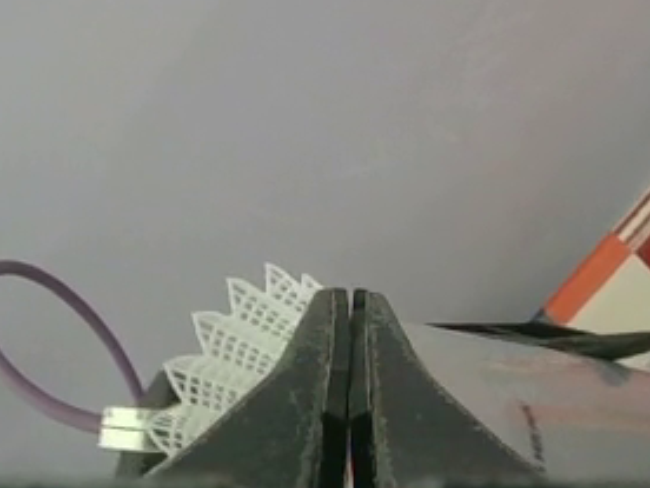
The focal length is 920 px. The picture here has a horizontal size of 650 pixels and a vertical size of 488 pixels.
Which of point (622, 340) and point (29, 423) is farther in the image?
point (29, 423)

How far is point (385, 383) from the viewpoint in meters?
0.103

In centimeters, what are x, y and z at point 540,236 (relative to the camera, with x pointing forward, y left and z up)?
(86.9, -20.5, 0.7)

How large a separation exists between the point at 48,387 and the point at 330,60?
0.376 meters

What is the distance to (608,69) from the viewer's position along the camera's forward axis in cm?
81.4

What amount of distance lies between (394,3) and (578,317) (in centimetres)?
31.2

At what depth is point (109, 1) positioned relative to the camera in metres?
0.702

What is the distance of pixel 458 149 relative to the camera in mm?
815

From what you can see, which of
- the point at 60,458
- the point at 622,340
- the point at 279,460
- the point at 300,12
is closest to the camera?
the point at 279,460

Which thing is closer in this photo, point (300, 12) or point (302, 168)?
point (300, 12)

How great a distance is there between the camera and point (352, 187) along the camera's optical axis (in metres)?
0.808

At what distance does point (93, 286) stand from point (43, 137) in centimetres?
13.6

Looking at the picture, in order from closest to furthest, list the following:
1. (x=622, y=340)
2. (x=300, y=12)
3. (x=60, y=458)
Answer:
(x=622, y=340) → (x=300, y=12) → (x=60, y=458)

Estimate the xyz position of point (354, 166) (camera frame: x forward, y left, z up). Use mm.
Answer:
(801, -26, 68)

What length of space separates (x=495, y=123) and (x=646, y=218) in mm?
154

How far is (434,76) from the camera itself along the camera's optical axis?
782 mm

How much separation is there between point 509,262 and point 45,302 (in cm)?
42.0

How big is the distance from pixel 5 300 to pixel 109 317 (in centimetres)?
8.6

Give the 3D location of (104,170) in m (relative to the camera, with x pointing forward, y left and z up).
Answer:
(0.756, 0.178, 0.060)

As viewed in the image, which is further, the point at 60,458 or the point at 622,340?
the point at 60,458

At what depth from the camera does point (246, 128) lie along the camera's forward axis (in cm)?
76.6

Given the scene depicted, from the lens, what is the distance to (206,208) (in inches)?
30.97

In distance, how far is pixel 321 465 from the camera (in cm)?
8.4
